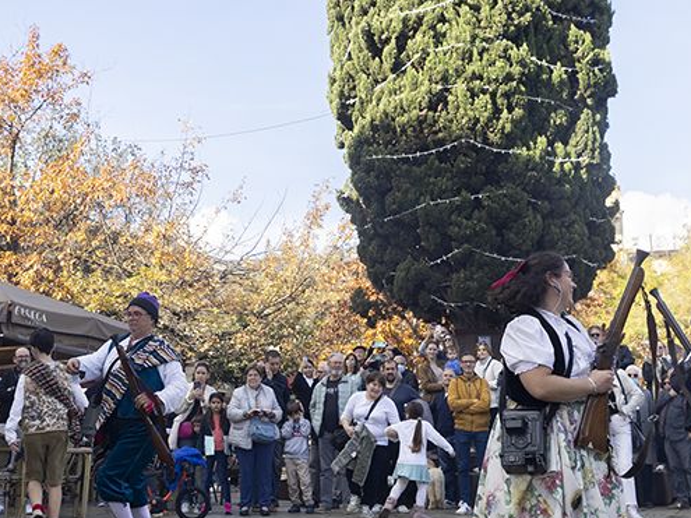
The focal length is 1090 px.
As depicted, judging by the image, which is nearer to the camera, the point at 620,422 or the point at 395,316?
the point at 620,422

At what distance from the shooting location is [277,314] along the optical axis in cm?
2471

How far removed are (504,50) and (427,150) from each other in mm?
2415

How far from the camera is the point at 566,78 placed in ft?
70.7

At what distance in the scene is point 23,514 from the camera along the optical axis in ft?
40.8

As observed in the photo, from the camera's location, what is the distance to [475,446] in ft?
45.9

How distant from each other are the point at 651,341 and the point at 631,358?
25.7ft

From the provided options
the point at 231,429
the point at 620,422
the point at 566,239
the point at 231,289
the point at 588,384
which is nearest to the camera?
the point at 588,384

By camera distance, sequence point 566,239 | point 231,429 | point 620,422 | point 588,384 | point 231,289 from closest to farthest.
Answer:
point 588,384, point 620,422, point 231,429, point 566,239, point 231,289

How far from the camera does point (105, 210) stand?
78.9ft

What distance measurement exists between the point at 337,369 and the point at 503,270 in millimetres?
6665

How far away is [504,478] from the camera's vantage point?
16.7ft

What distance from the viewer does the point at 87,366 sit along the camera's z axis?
8.15 metres

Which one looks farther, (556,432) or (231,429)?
(231,429)

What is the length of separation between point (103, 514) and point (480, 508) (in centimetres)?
884

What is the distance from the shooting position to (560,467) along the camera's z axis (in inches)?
195

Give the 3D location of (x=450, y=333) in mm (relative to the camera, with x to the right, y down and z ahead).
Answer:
(2013, 1418, 21458)

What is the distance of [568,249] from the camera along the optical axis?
69.4 ft

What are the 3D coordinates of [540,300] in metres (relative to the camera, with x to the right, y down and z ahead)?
(0.89, 0.19, 5.09)

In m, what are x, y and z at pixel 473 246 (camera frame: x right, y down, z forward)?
(2.37, -0.25, 20.53)

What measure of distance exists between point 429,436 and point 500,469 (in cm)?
812

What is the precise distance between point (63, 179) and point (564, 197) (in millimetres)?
10575

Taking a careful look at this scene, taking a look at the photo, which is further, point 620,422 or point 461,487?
point 461,487
